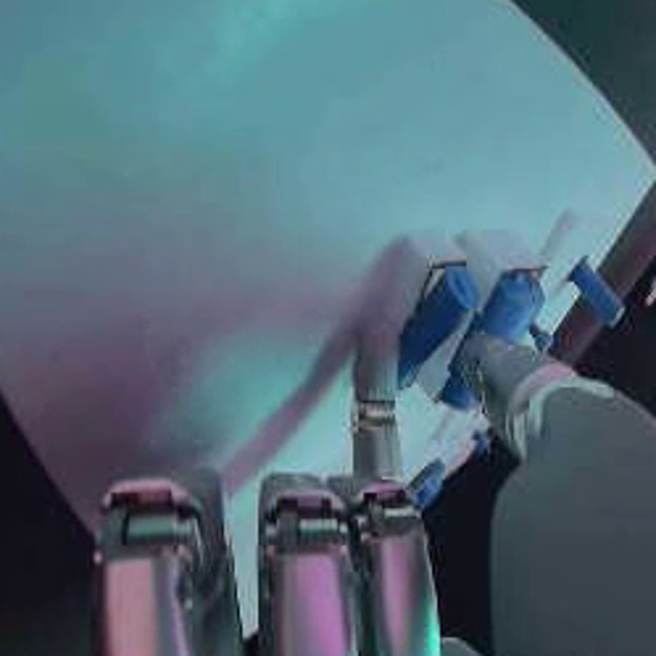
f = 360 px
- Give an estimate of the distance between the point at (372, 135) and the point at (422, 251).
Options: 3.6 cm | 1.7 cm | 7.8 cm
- 3.6 cm
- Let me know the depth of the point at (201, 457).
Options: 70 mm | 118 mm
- 118 mm
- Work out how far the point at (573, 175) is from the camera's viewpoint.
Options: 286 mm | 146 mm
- 146 mm
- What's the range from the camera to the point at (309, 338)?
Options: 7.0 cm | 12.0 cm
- 12.0 cm
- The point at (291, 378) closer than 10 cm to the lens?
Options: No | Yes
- No
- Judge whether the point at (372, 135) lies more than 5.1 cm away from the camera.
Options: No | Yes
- Yes
